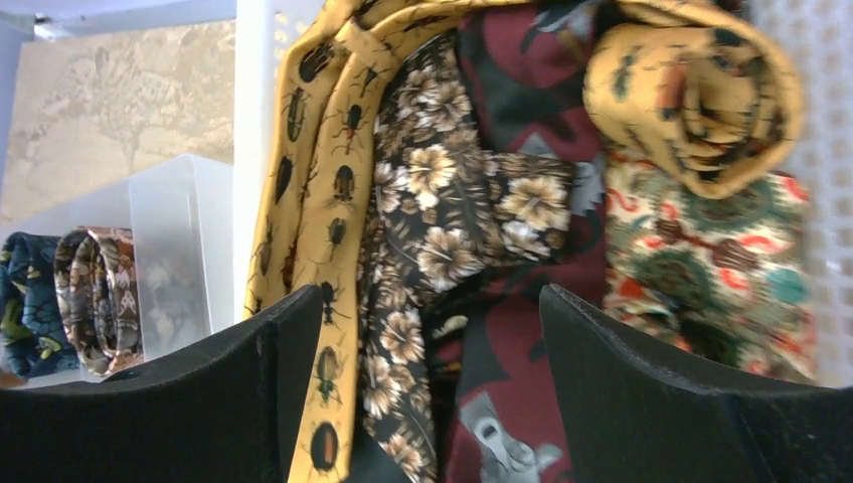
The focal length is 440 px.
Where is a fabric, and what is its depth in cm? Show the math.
Position in the image: (39, 351)
Opposite edges: (21, 232), (43, 375)
Size in pixels = √((43 - 21)² + (375 - 232)²) = 145 px
Real size ≈ 11.2 cm
Depth = focal length · real size / size in pixels = 440 · 11.2 / 145 = 34.0 cm
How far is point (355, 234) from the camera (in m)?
0.234
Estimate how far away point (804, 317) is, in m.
0.153
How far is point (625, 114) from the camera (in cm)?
17.1
